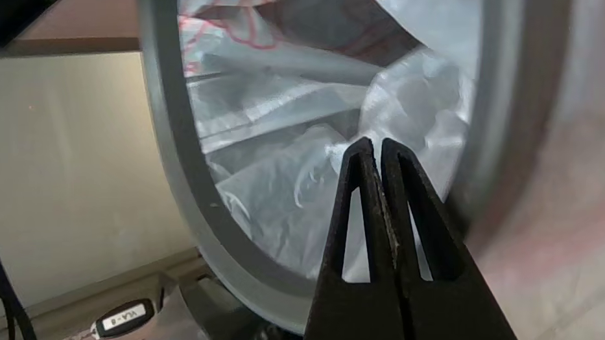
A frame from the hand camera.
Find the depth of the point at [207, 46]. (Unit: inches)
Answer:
Its depth is about 10.5 in.
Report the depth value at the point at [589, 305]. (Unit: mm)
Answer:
The point at [589, 305] sits about 332 mm away.
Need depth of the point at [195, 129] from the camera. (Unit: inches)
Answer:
Approximately 10.7 in.
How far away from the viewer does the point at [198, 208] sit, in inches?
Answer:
9.8 in.
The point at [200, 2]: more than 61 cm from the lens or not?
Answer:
No.
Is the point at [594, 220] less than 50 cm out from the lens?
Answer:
Yes.
